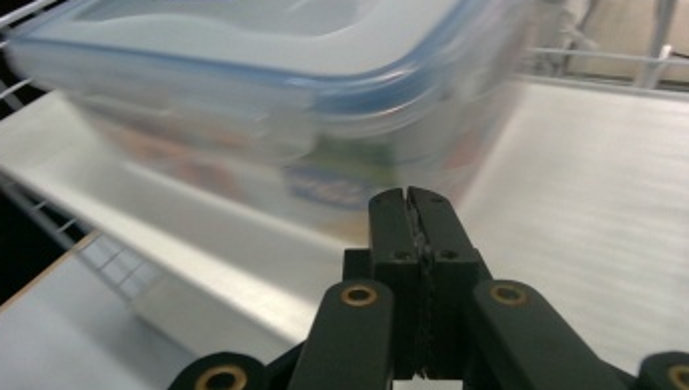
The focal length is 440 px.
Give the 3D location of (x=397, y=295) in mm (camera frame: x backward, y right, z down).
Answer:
(-76, 9, 18)

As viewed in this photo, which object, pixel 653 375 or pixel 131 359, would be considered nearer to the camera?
pixel 653 375

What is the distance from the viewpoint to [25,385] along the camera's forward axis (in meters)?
0.400

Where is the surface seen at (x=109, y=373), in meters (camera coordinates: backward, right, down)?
(-0.384, -0.203, 0.154)

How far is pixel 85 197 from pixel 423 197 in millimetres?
188

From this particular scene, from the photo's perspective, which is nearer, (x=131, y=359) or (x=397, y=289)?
(x=397, y=289)

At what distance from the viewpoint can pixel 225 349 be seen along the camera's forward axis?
351mm

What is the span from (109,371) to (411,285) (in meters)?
0.401

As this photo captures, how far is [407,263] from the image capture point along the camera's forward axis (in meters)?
0.075

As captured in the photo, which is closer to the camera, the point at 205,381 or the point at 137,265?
the point at 205,381

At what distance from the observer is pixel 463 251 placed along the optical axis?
78mm

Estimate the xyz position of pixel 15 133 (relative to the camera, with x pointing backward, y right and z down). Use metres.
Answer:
(-0.291, -0.212, -0.040)

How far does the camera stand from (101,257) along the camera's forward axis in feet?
1.630

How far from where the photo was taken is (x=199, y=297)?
0.397 meters

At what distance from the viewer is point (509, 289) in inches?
2.70

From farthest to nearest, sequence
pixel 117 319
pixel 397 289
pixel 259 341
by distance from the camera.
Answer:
pixel 117 319
pixel 259 341
pixel 397 289

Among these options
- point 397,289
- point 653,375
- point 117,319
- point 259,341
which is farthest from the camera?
point 117,319

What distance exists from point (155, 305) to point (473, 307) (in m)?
0.398

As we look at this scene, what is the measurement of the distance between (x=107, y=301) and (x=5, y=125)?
0.685ft

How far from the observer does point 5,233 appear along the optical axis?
1119 millimetres

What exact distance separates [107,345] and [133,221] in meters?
0.273

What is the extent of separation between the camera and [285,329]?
0.126 metres

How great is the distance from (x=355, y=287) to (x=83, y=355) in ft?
1.413
